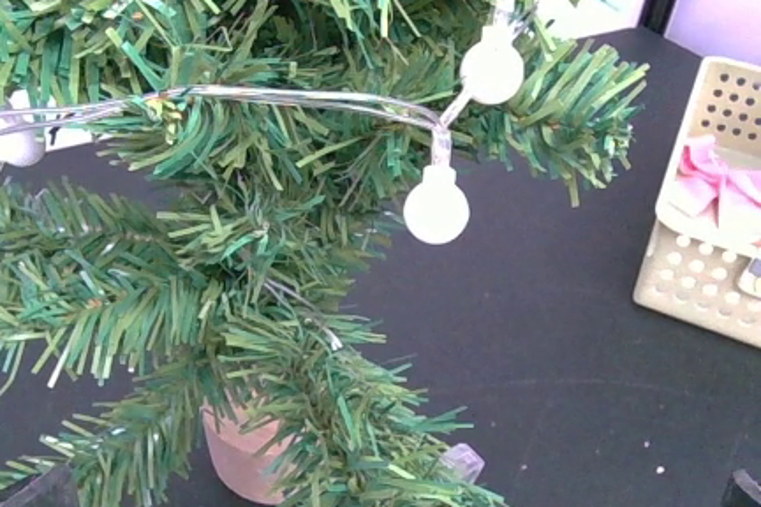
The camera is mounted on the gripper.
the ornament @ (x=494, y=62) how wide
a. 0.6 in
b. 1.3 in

a.

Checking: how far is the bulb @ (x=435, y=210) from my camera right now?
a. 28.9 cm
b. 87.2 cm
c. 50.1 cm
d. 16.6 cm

d.

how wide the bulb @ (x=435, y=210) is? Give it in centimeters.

1.5 cm.

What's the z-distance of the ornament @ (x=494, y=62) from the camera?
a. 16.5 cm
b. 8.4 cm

a.

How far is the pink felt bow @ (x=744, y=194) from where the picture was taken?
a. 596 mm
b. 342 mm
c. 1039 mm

a.

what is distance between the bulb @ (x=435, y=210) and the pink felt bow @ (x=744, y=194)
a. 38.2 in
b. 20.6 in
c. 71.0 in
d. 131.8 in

b.

